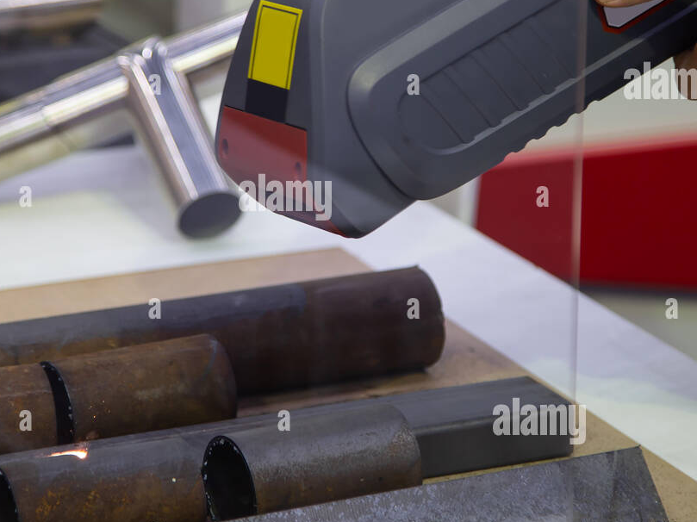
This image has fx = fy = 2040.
- the dark steel pipe at (310, 461) measured length (millimetres): 125
- breadth of the dark steel pipe at (310, 461) (millimetres): 53
- the dark steel pipe at (310, 461) depth (from camera) (millimetres): 1184
